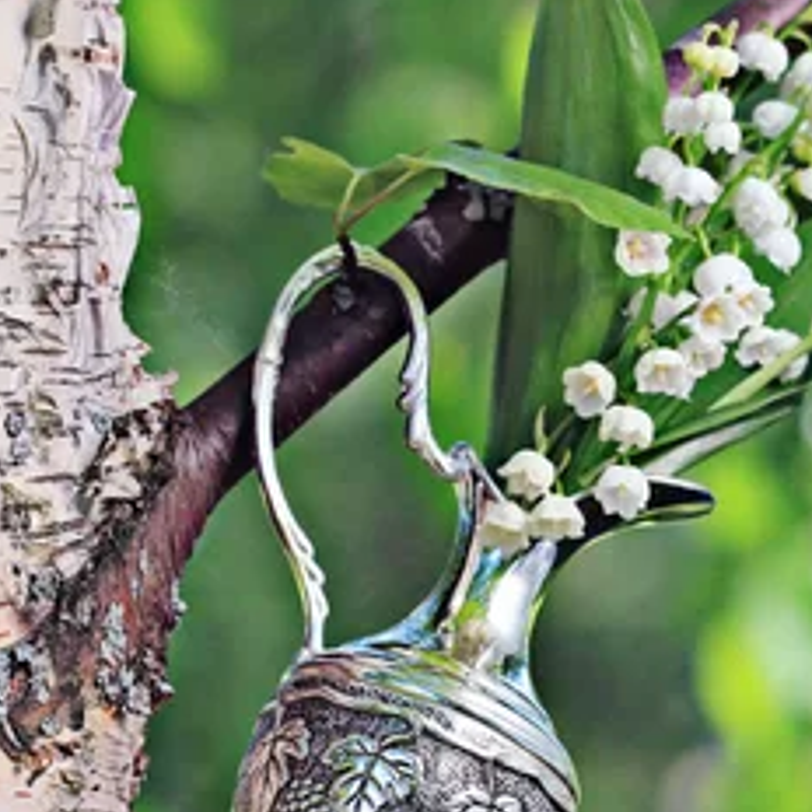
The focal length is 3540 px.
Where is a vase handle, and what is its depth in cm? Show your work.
Position in the image: (404, 400)
Endpoints: (302, 652), (365, 250)
Apparent size = √((365 - 302)² + (652 - 250)²) = 407 px
Actual size ≈ 5.5 cm
Distance from the camera = focal length × actual size / apparent size = 3540 × 5.5 / 407 = 47.8 cm
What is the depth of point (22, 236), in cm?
45.5
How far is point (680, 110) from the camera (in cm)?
47.5
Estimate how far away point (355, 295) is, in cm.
49.2
